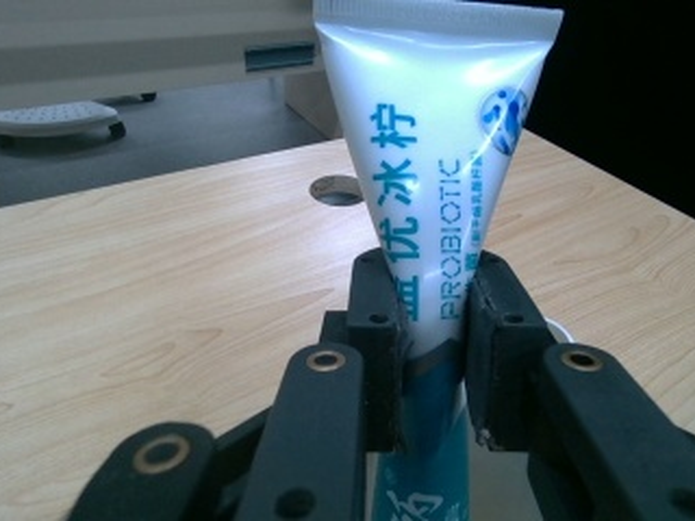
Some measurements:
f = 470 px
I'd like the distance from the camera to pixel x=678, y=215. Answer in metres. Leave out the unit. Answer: 0.382
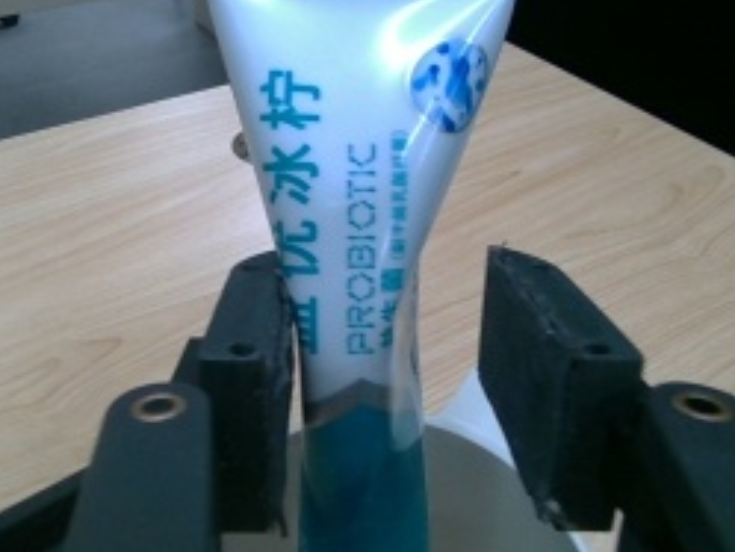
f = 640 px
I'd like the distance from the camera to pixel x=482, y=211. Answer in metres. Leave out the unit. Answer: 0.355
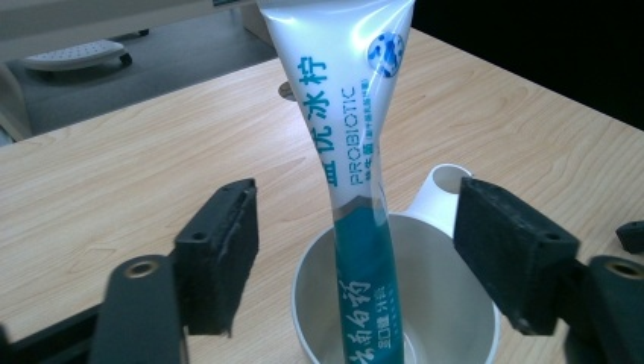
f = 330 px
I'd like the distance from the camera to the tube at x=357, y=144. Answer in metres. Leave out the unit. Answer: 0.097
